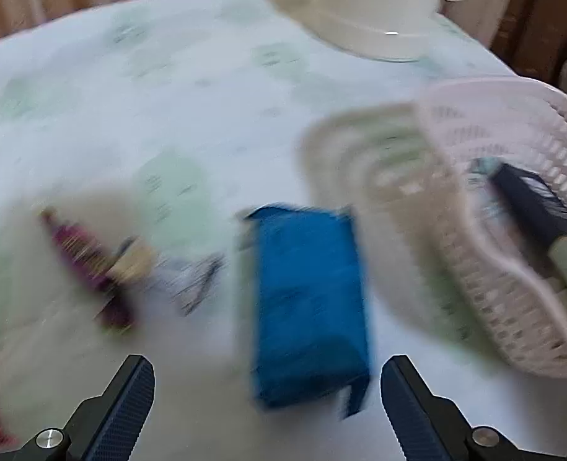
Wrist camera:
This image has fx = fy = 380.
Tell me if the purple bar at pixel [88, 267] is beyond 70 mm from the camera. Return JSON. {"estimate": true}
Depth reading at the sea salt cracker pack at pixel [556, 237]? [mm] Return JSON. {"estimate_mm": 162}
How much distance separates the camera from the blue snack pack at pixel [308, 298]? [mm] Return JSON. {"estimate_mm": 147}
